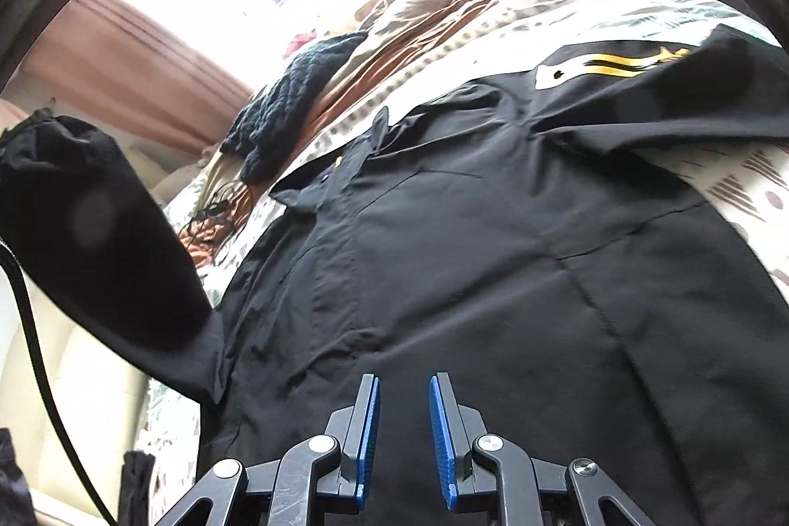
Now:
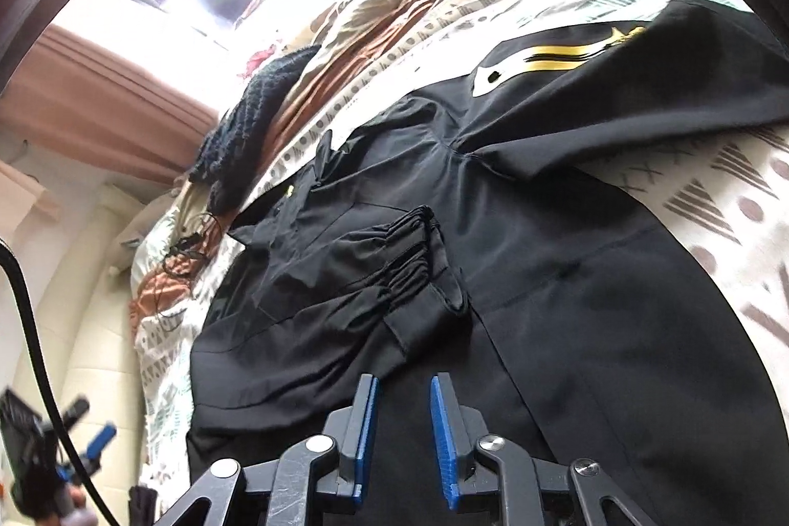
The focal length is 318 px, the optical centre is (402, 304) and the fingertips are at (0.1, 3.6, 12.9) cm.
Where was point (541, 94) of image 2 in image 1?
[607, 92]
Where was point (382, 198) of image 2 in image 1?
[450, 166]
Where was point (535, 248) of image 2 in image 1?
[608, 210]
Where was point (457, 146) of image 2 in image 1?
[530, 126]
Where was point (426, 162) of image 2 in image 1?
[497, 138]
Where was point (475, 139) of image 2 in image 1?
[548, 122]
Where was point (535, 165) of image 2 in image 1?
[608, 144]
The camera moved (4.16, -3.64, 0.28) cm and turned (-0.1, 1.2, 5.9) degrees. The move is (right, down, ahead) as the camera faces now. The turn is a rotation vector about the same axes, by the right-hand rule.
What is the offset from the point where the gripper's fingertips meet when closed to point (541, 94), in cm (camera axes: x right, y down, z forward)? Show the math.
Match in image 1: (607, 92)
Lens distortion: too large to triangulate
Estimated depth ≈ 16.1 cm
Right of the camera ≈ 9.2 cm
Down from the camera ≈ -13.8 cm
From the fingertips = (right, down, depth) - fingertips = (9.2, -13.8, 16.1) - (0.1, 3.6, 12.9) = (9.1, -17.4, 3.2) cm
Between the fingers? no
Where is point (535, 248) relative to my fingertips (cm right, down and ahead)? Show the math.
Match in image 1: (608, 210)
Lens distortion: too large to triangulate
Estimated depth ≈ 14.4 cm
Right of the camera ≈ 6.5 cm
Down from the camera ≈ -2.7 cm
From the fingertips = (right, down, depth) - fingertips = (6.5, -2.7, 14.4) - (0.1, 3.6, 12.9) = (6.4, -6.3, 1.5) cm
Between the fingers? no
